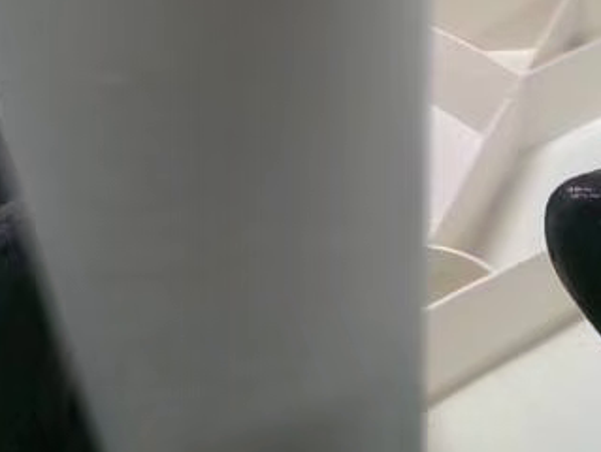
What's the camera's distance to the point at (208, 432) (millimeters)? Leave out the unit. 71
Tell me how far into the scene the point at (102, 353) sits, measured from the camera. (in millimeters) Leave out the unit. 71
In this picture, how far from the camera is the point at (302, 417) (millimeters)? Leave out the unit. 71
